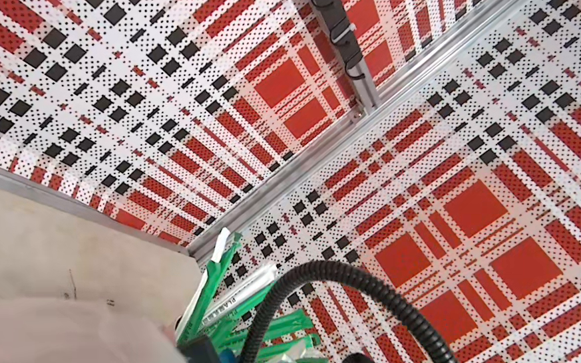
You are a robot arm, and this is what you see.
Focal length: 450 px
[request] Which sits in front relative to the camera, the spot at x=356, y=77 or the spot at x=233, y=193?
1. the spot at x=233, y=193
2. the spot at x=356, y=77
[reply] 2
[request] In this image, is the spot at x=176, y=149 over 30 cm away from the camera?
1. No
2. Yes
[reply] 2
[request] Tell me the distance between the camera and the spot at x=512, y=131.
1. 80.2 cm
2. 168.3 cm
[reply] 1
